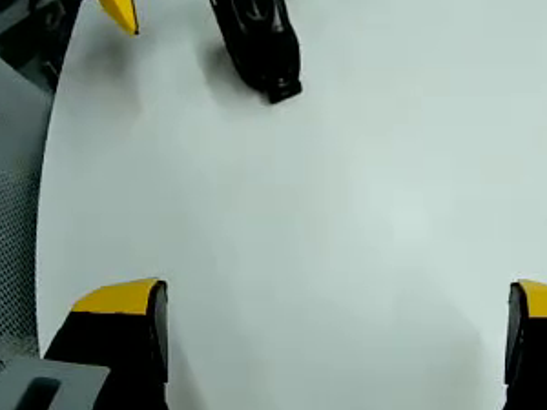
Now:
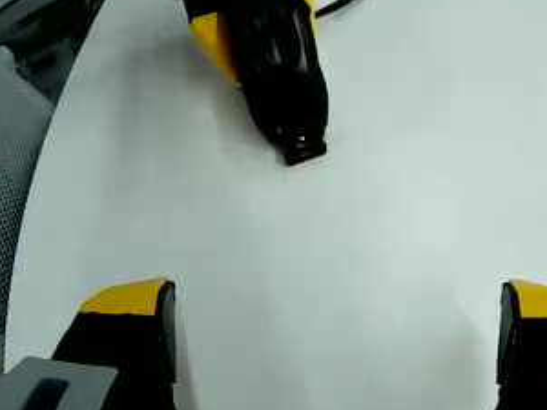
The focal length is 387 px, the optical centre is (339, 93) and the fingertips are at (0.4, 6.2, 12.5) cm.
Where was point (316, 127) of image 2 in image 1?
[292, 72]
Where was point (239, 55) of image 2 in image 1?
[223, 18]
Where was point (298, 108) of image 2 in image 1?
[275, 61]
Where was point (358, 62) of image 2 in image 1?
[318, 39]
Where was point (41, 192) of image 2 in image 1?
[49, 181]
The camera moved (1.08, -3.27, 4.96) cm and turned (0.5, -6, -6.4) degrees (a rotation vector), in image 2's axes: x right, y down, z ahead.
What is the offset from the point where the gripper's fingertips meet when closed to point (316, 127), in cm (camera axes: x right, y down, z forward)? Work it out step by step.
Same point in image 1: (292, 72)
Lens distortion: small
Corrected for the turn = (292, 72) rotated by (-0.5, 6, 6.4) degrees = (335, 73)
Shift in y = 73 - 127 = -54 px
Pixels from centre = 73 - 93 = -20 px
Depth = (focal length * move down - pixels from centre * move ahead) / shift = (387 * (-3.27) - (-20) * 4.96) / (-54) = (-1265.49 - (-99.2)) / (-54) = -1166.29 / (-54) = 21.6 cm
Right of the camera = (x - centre x) * depth / focal length = (316 - 339) * 21.6 / 387 = -1.3 cm
Down from the camera = (y - centre y) * depth / focal length = (127 - 93) * 21.6 / 387 = 1.9 cm
From the fingertips = (right, down, depth) - fingertips = (-1.3, 1.9, 21.6) - (0.4, 6.2, 12.5) = (-1.7, -4.3, 9.1) cm
Would the fingertips close on that exact spot? no
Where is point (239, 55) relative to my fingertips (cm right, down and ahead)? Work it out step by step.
Same point in image 1: (223, 18)
Lens distortion: too large to triangulate
Depth by eye ≈ 21.1 cm
Right of the camera ≈ -5.6 cm
Down from the camera ≈ -2.1 cm
From the fingertips = (right, down, depth) - fingertips = (-5.6, -2.1, 21.1) - (0.4, 6.2, 12.5) = (-6.0, -8.3, 8.6) cm
Would the fingertips close on that exact spot? no
